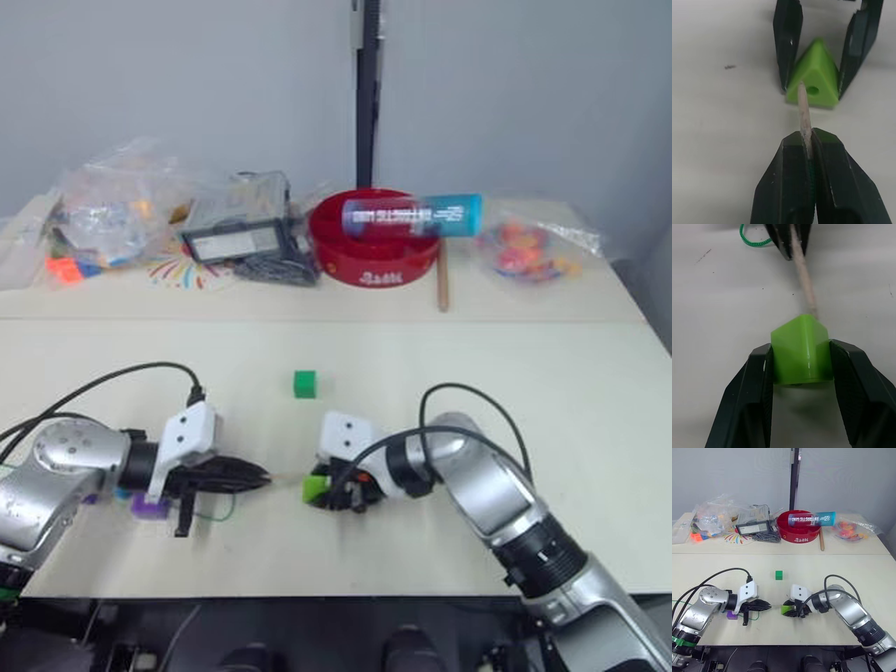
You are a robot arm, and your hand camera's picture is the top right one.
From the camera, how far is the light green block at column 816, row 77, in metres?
0.129 m
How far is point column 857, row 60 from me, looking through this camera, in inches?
4.9 in
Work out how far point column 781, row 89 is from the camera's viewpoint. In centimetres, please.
14.9 cm
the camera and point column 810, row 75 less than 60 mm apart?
no
